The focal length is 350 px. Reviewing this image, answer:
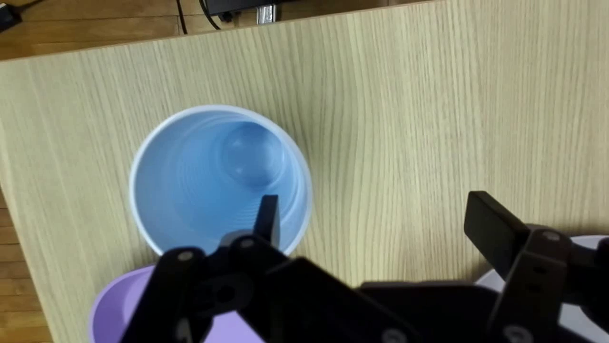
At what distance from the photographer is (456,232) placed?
31.0 cm

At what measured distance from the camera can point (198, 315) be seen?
4.23 inches

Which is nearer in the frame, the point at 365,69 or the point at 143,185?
the point at 143,185

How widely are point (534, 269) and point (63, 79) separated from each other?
13.22 inches

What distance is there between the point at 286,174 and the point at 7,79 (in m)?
0.239

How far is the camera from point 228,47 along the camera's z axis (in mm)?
275

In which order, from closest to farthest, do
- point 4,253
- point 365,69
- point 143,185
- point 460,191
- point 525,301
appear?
point 525,301
point 143,185
point 365,69
point 460,191
point 4,253

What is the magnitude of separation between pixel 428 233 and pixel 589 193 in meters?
0.141

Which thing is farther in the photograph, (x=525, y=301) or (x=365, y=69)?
(x=365, y=69)

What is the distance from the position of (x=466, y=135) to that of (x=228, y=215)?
0.663 feet

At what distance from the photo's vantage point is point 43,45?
0.951 m

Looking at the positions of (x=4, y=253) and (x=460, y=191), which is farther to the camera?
(x=4, y=253)

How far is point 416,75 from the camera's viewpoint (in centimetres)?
27.8

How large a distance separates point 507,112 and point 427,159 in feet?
0.242

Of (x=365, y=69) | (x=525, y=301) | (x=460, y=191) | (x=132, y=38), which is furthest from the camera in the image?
(x=132, y=38)

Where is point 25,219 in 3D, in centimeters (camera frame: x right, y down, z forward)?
(-25.1, 4.3, 31.1)

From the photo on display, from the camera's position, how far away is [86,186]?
30.4 cm

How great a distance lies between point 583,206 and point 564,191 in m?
0.022

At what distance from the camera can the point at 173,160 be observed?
21.8 centimetres

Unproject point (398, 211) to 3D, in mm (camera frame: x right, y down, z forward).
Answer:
(80, 35, 306)

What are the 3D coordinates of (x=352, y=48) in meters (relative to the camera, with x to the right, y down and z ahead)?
(0.035, -0.097, 0.274)

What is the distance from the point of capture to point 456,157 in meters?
0.294

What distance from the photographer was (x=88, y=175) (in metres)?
0.302
